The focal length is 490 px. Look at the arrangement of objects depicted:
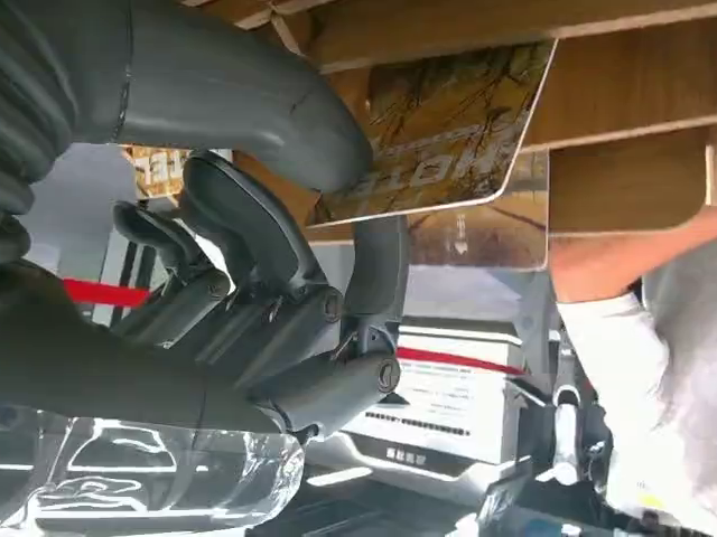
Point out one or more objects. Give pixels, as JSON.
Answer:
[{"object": "card", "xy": [445, 133]}]

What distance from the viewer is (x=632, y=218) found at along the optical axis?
0.479 ft

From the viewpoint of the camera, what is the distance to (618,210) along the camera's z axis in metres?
0.149

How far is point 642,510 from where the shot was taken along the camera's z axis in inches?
65.57

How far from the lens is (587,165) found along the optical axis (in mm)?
156

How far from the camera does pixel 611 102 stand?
0.127 meters

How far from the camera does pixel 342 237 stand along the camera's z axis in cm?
18.5

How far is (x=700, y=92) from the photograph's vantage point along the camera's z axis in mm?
115

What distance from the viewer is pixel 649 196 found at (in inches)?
5.70
